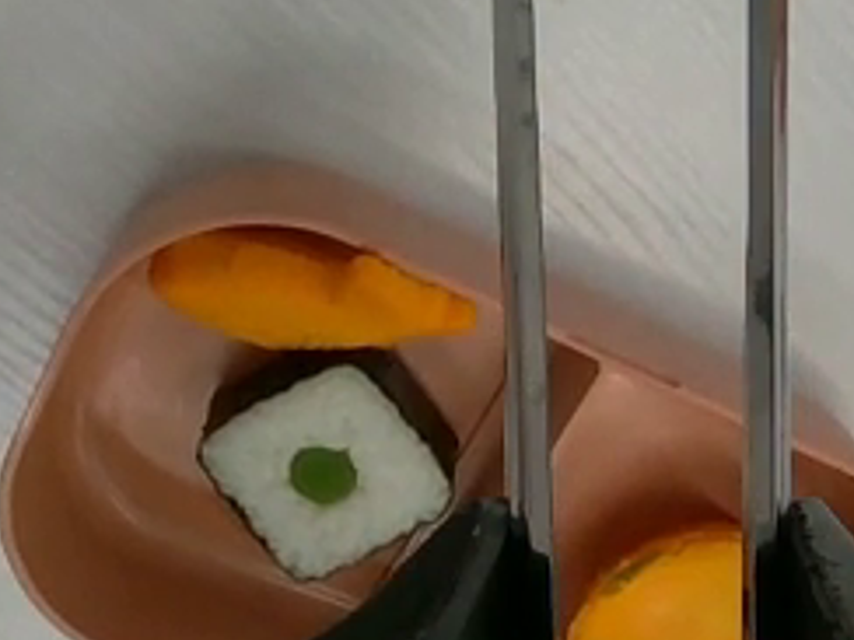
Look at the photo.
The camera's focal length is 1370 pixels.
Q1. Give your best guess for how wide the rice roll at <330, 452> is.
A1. Approx. 0.045 m.

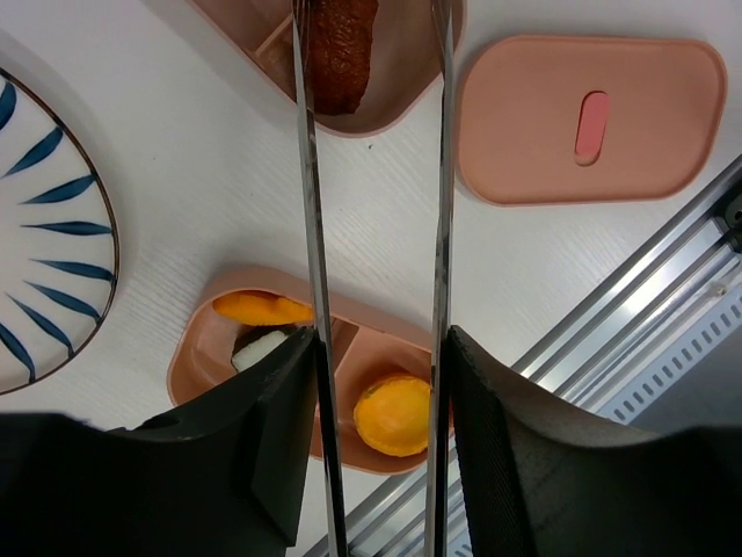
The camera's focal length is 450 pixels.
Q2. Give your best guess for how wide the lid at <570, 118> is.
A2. Approx. 0.103 m.

